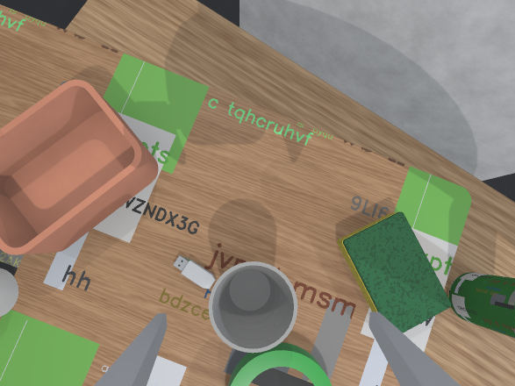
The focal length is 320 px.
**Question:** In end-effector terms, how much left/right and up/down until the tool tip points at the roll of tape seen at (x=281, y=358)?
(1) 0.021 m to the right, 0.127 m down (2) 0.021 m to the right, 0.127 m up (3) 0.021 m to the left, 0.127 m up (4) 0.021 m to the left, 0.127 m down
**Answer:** (1) 0.021 m to the right, 0.127 m down

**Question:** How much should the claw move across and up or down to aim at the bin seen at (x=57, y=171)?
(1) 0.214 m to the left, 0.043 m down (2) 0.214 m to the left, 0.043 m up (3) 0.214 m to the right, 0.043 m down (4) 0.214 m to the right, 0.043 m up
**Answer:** (2) 0.214 m to the left, 0.043 m up

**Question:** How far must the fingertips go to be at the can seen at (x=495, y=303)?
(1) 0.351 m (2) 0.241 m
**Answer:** (2) 0.241 m

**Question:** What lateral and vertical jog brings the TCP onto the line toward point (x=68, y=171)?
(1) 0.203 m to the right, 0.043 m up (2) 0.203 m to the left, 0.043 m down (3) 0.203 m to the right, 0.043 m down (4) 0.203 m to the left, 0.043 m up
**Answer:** (4) 0.203 m to the left, 0.043 m up

